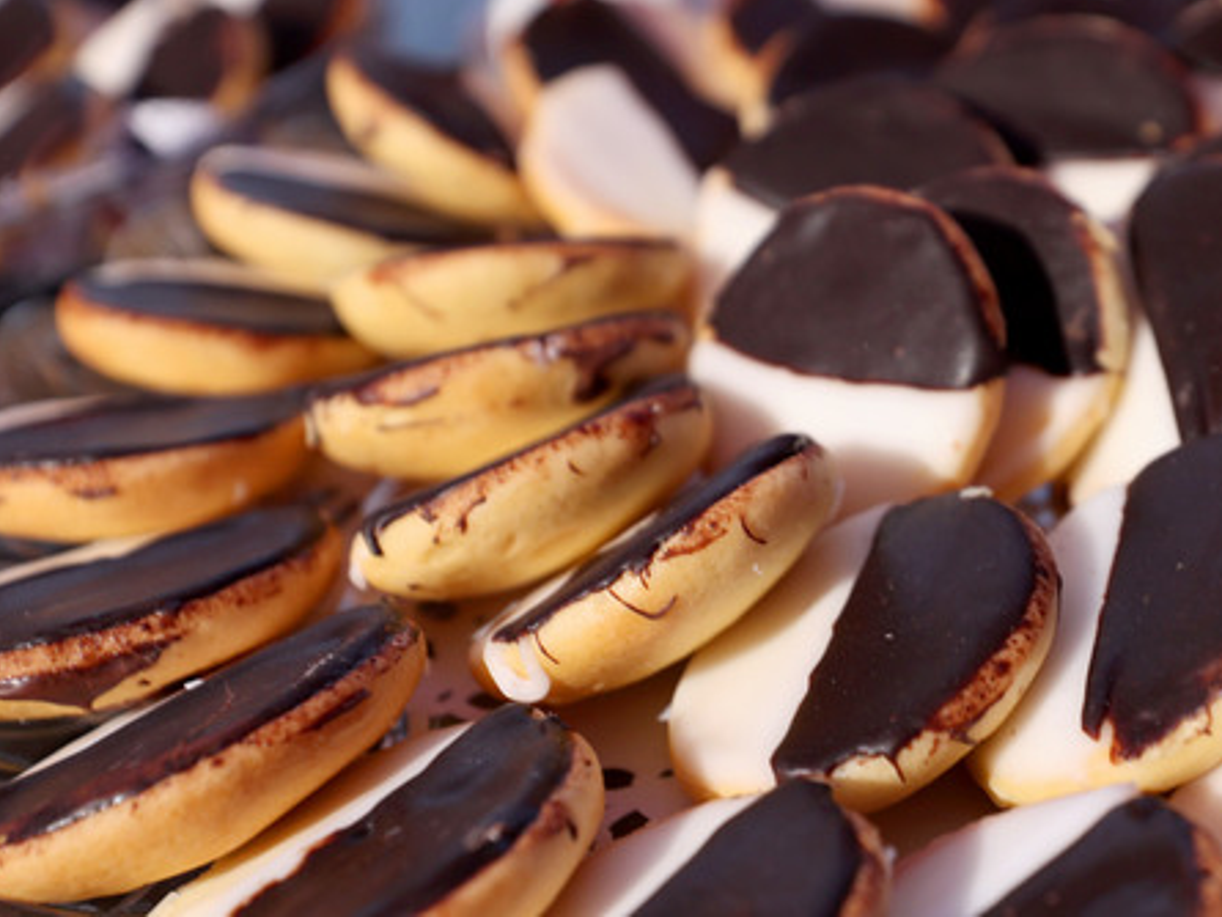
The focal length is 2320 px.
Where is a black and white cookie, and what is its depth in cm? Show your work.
Location: (874, 654)
Edge pixels: (676, 772), (1047, 550)
Size in pixels = √((1047 - 676)² + (772 - 550)²) = 432 px
True size ≈ 6.8 cm
Depth = focal length × true size / size in pixels = 2320 × 6.8 / 432 = 36.5 cm
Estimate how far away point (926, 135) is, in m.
0.476
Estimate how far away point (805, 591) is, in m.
0.386
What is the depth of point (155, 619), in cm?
37.6
